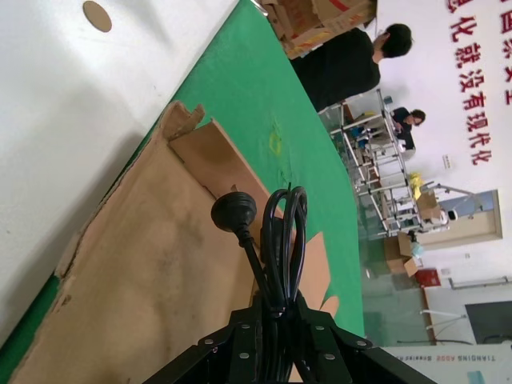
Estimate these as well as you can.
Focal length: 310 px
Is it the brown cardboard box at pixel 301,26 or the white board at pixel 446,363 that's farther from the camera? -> white board
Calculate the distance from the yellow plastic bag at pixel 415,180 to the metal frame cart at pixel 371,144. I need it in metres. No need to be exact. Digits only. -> 0.81
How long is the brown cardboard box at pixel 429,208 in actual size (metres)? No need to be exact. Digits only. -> 0.38
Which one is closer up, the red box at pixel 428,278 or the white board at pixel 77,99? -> white board
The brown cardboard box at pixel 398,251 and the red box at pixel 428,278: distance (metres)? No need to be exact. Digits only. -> 2.06
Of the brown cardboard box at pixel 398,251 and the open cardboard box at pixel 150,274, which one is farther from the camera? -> brown cardboard box
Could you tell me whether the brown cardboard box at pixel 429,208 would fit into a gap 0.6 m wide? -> Yes
